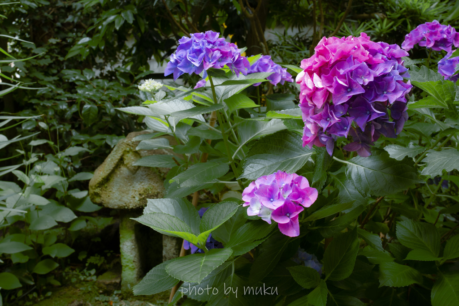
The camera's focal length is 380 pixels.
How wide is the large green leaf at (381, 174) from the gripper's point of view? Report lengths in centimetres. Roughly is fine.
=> I'd estimate 8 cm.
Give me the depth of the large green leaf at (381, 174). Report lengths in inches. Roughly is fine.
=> Depth: 27 in.
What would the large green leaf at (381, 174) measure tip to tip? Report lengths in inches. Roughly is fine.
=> Roughly 6 in at its longest.
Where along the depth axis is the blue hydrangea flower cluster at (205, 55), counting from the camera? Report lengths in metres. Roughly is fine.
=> I'd say 0.76 m.
